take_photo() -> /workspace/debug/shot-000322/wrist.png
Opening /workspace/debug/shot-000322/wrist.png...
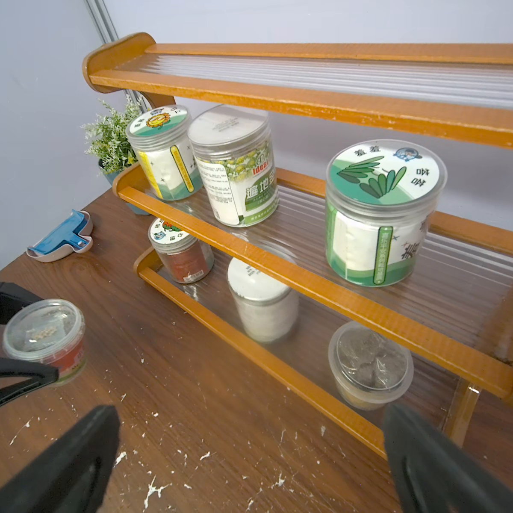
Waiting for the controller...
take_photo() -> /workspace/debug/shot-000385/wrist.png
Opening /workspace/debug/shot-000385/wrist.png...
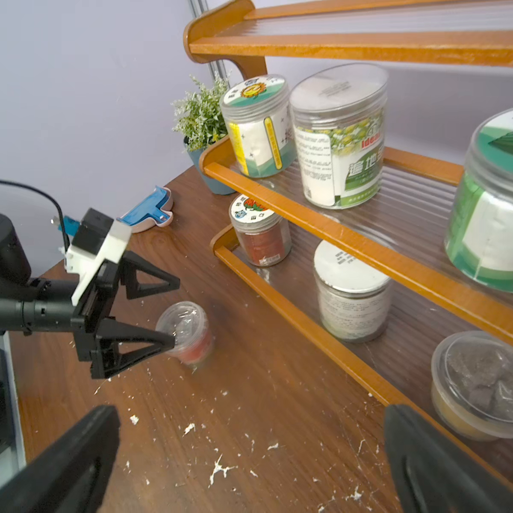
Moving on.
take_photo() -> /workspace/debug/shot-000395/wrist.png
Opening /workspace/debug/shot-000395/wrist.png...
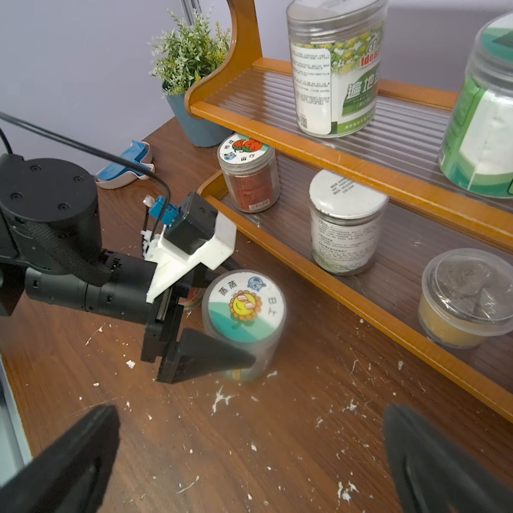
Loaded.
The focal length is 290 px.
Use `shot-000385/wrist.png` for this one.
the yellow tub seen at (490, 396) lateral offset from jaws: Right by 20.3 centimeters
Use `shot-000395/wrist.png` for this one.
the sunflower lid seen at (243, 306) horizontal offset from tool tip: Right by 0.3 centimeters
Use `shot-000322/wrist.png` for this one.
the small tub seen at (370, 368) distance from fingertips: 24.2 centimeters
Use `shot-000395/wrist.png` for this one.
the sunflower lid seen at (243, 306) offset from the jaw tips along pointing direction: 17.4 centimeters
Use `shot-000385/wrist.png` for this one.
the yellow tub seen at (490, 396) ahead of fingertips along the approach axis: 10.1 centimeters
